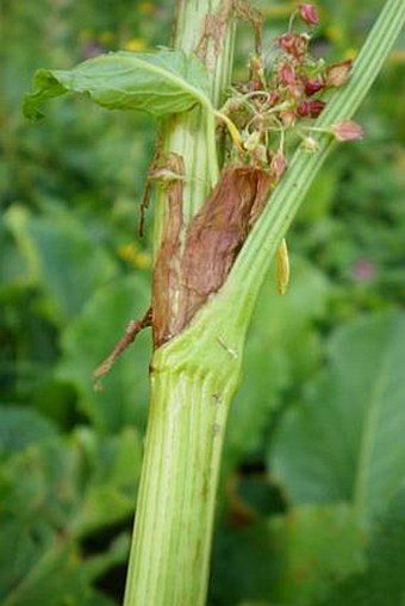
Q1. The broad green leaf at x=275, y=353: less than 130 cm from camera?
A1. yes

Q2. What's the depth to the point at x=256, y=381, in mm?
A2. roughly 836 mm

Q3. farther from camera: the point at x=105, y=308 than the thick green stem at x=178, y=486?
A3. yes

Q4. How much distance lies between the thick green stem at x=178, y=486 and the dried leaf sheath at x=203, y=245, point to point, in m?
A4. roughly 0.049 m

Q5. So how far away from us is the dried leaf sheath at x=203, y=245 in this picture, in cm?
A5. roughly 38.9 cm

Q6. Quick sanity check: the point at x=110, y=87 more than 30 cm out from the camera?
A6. yes

